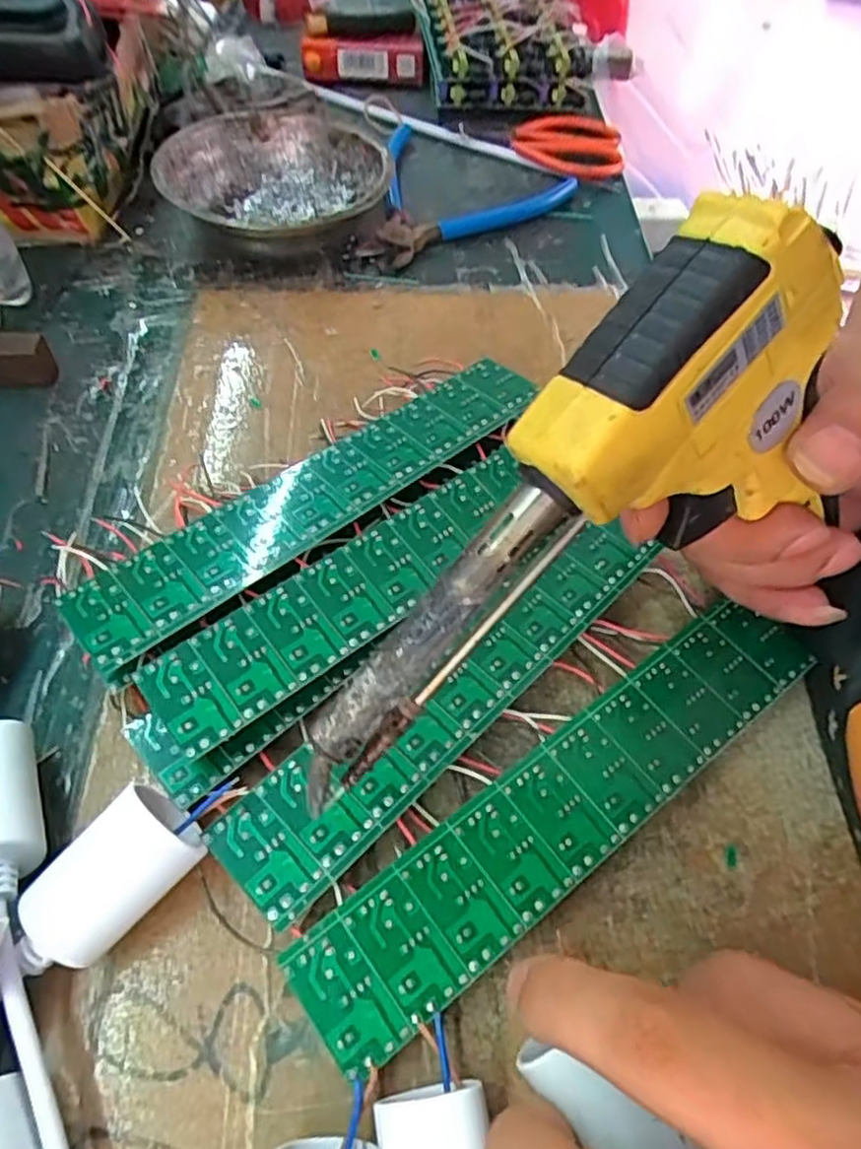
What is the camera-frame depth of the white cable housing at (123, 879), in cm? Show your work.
Opposite edges: (177, 808), (20, 967)
True size across the view ≈ 6.5 cm
Apparent size = √((177 - 20)² + (967 - 808)²) = 223 px
Focal length ≈ 710 px
Distance = focal length × true size / apparent size = 710 × 6.5 / 223 = 20.7 cm
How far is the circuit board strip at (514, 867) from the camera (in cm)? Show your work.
Opposite edges: (318, 1034), (769, 622)
True size across the view ≈ 20.0 cm
Apparent size = √((769 - 318)² + (1034 - 622)²) = 611 px
Distance = focal length × true size / apparent size = 710 × 20.0 / 611 = 23.2 cm
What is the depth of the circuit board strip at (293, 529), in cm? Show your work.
Opposite edges: (78, 641), (508, 368)
True size across the view ≈ 19.4 cm
Apparent size = √((508 - 78)² + (641 - 368)²) = 509 px
Distance = focal length × true size / apparent size = 710 × 19.4 / 509 = 27.1 cm
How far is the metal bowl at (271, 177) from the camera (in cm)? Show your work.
Opposite edges: (151, 181), (389, 158)
True size across the view ≈ 13.6 cm
Apparent size = √((389 - 151)² + (181 - 158)²) = 239 px
Distance = focal length × true size / apparent size = 710 × 13.6 / 239 = 40.4 cm
